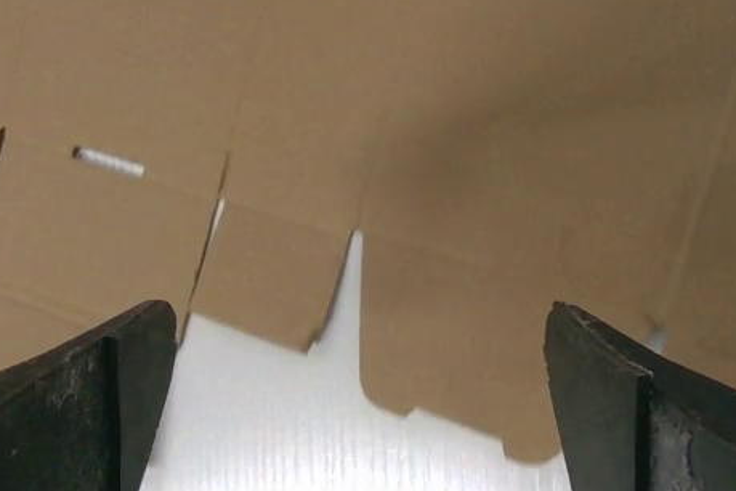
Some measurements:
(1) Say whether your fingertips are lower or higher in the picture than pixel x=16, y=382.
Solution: In the picture, the fingertips appear higher than pixel x=16, y=382.
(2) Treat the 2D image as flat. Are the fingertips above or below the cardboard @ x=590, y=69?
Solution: The fingertips appear below the cardboard @ x=590, y=69 in the 2D image.
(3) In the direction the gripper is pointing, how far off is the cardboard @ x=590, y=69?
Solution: It's 77mm.
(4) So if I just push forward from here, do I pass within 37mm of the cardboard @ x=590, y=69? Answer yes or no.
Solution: No
